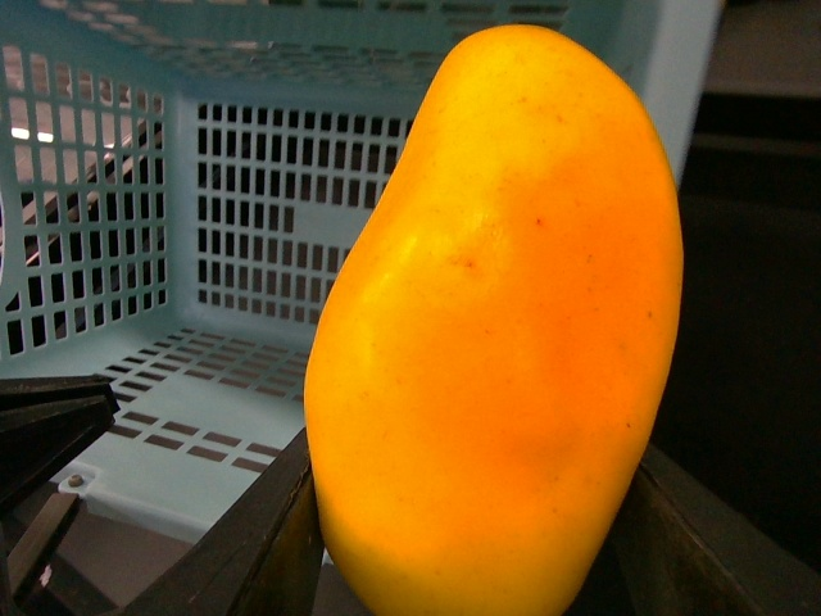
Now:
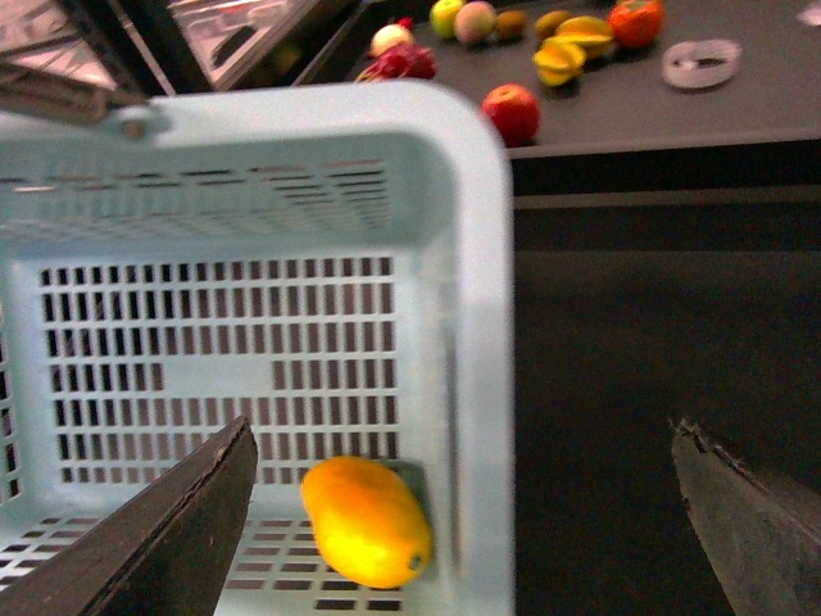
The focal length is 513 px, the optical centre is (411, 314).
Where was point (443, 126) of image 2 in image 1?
out of view
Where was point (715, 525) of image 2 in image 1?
on the gripper
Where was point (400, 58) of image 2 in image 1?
out of view
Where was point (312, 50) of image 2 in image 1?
out of view
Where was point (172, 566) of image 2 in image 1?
on the gripper
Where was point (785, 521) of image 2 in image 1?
on the gripper
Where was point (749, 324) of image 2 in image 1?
out of view
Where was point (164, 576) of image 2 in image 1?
on the gripper
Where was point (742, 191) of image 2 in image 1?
out of view
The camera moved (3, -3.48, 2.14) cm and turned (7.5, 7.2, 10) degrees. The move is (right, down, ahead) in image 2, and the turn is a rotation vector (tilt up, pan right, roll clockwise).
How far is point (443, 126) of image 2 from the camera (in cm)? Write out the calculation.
In image 1: out of view, so can't triangulate
Depth ≈ 17.3 cm
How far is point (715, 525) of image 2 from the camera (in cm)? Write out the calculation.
In image 1: it moves with the camera, so can't triangulate
Depth ≈ 8.6 cm
